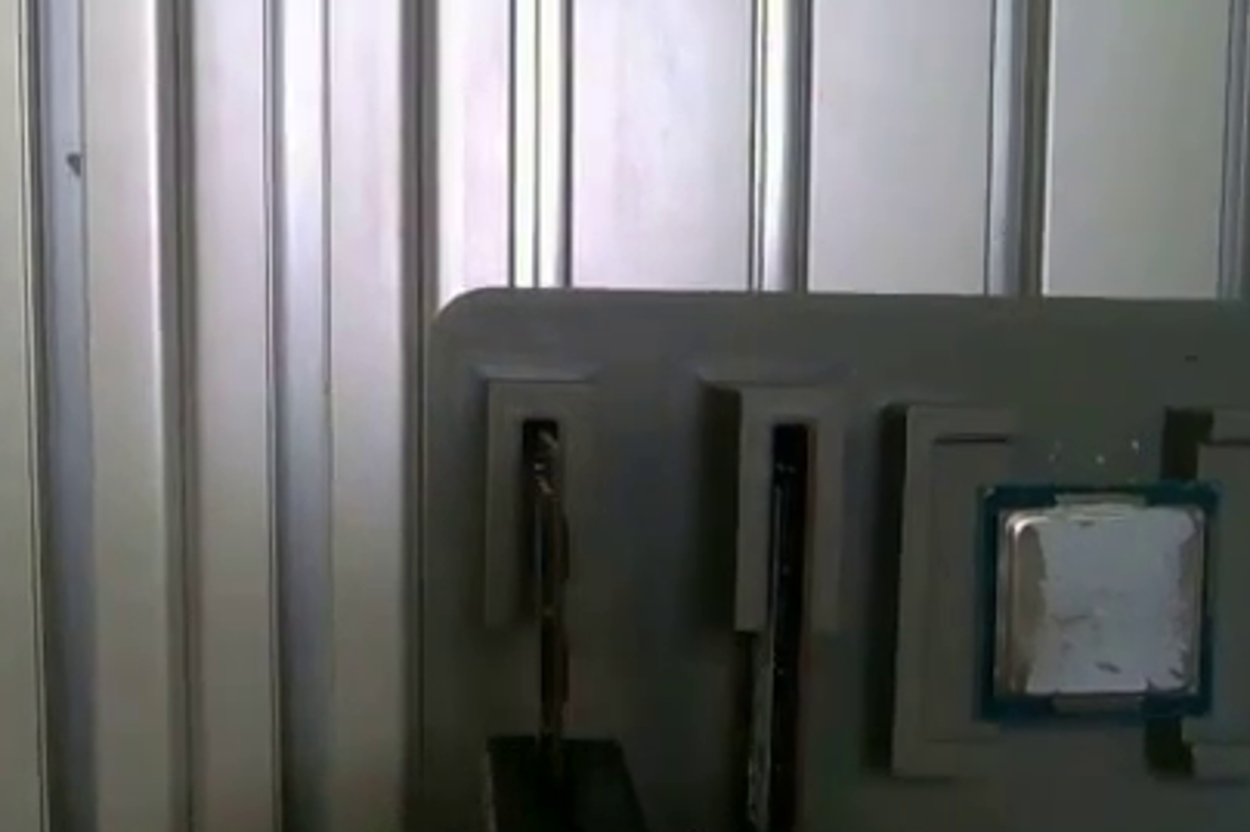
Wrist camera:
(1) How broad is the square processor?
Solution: Around 1.4 inches, I'd say.
